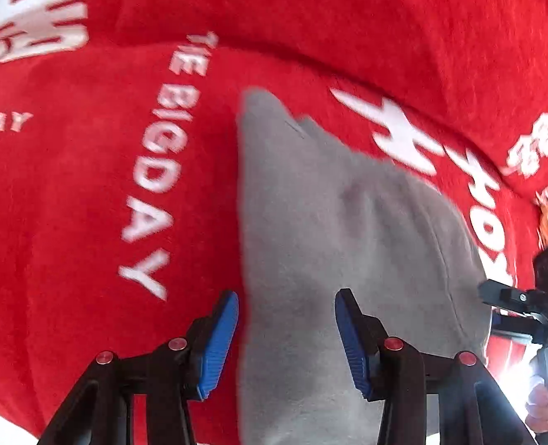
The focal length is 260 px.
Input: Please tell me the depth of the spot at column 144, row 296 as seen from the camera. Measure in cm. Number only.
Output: 16.2
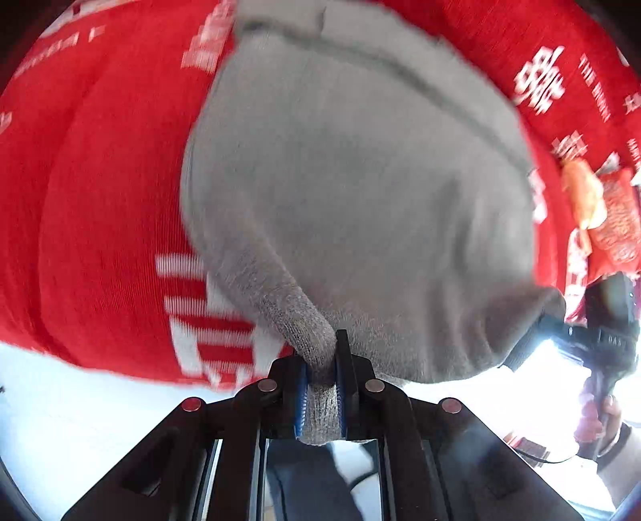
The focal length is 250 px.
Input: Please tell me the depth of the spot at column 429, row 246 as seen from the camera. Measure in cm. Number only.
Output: 16.0
